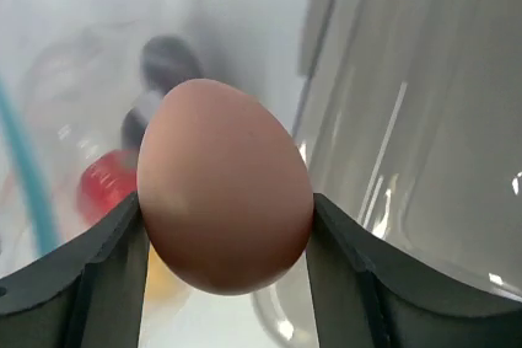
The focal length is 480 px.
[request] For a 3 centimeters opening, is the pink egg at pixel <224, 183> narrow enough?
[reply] no
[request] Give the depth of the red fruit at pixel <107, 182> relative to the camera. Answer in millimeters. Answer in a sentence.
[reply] The depth of the red fruit at pixel <107, 182> is 353 millimeters.
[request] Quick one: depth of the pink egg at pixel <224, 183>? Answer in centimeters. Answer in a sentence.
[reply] The range from the camera to the pink egg at pixel <224, 183> is 12 centimeters.
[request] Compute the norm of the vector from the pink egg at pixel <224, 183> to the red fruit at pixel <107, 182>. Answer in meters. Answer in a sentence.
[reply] The estimated distance from the red fruit at pixel <107, 182> to the pink egg at pixel <224, 183> is 0.25 meters.
